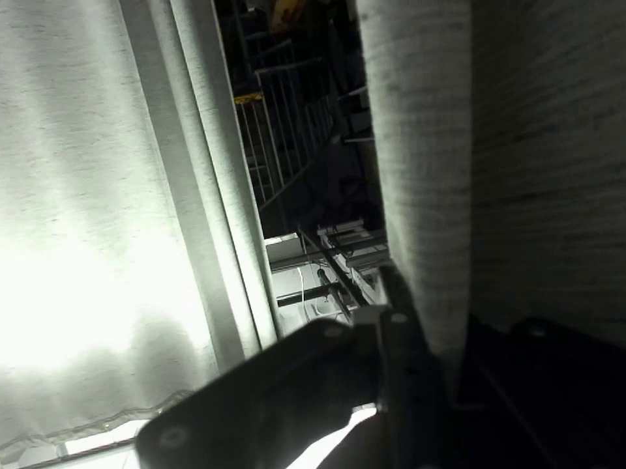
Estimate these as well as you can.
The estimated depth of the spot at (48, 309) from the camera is 122.8 cm.
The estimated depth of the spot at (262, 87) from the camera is 456.9 cm.
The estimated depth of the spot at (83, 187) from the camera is 119.9 cm.
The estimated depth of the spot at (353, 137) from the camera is 449.7 cm.
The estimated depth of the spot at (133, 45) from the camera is 117.0 cm.
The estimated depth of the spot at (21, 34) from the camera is 113.2 cm.
